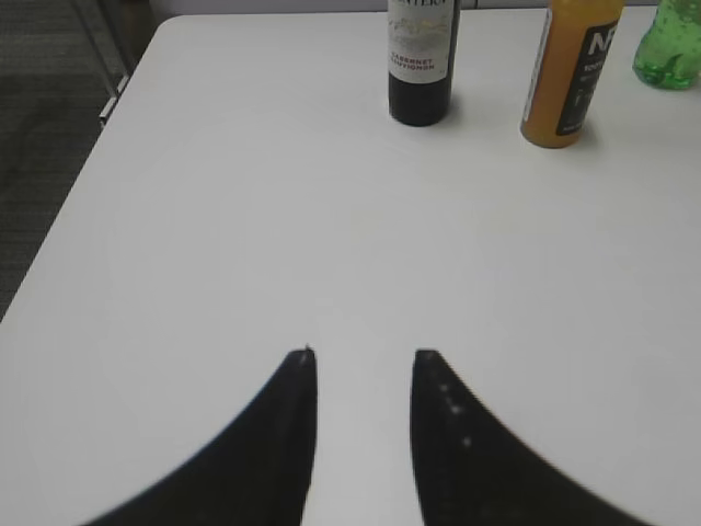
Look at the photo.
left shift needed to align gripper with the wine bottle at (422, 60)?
Nope.
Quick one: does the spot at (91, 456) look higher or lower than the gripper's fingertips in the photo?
Lower.
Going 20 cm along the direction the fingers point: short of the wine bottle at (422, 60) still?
Yep.
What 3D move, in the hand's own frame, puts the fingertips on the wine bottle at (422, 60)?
Right 5.7 cm / up 6.0 cm / forward 41.0 cm.
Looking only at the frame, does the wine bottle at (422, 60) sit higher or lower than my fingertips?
Higher.
